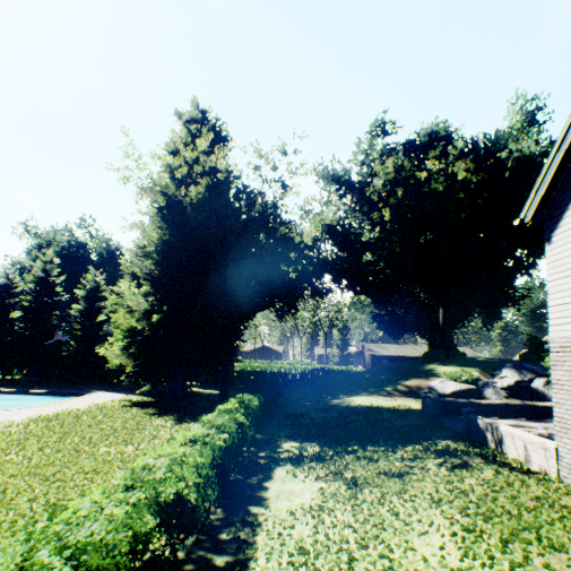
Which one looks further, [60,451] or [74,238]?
[74,238]

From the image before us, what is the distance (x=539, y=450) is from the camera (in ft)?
30.1

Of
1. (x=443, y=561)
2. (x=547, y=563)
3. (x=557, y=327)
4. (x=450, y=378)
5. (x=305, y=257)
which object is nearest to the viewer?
(x=547, y=563)

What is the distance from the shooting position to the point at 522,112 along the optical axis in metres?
38.4

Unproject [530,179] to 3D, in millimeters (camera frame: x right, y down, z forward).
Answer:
(24181, -10372, 35487)

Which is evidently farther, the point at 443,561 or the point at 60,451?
the point at 60,451

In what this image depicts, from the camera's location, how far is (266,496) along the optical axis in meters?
9.07

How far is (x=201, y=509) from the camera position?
7.20 m

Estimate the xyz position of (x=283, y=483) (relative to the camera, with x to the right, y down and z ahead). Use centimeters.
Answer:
(-6, 571, 1007)

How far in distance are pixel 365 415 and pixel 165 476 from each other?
53.7 ft

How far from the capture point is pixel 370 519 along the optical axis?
7166 millimetres

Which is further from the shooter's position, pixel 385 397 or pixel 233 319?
pixel 233 319

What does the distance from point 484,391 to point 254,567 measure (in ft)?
92.7

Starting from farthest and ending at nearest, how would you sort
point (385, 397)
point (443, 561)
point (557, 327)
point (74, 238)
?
1. point (74, 238)
2. point (385, 397)
3. point (557, 327)
4. point (443, 561)

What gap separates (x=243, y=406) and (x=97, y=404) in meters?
15.3

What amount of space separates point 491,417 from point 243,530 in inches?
620

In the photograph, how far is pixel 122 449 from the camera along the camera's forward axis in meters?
13.4

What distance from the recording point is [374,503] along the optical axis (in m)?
8.02

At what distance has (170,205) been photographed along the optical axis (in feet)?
88.5

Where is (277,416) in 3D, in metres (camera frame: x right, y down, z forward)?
(-0.47, 8.12, 21.82)

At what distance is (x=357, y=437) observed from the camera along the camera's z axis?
15.0 m

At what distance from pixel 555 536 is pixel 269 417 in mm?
17190

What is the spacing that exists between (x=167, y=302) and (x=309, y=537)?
22175mm
